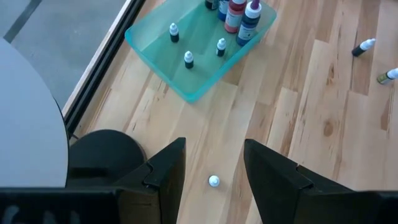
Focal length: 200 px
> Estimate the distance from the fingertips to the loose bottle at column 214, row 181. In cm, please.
24.7 centimetres
